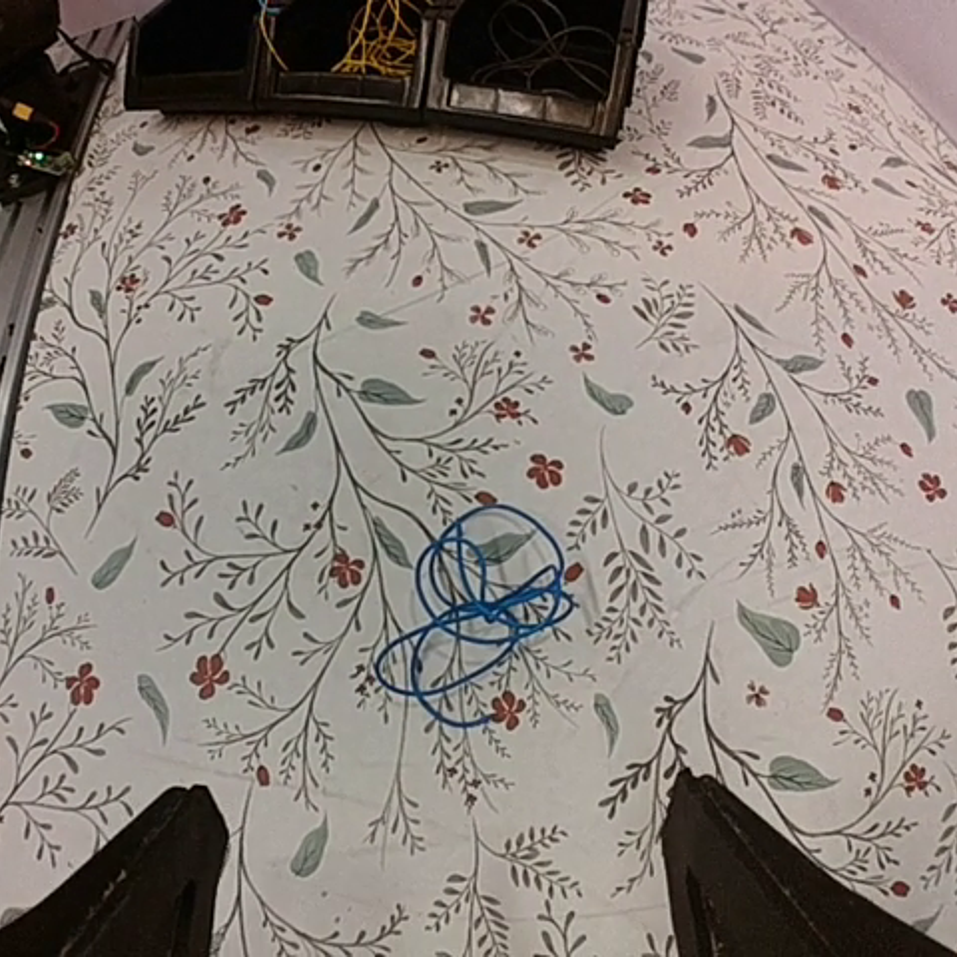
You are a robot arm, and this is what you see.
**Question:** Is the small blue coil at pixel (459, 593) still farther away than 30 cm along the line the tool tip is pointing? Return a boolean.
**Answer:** False

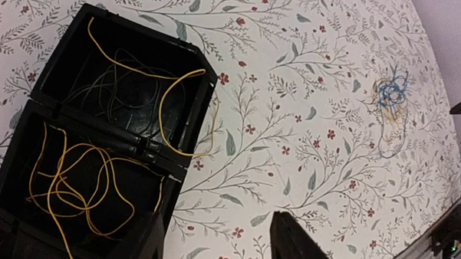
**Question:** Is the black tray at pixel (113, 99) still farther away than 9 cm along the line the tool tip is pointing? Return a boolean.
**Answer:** True

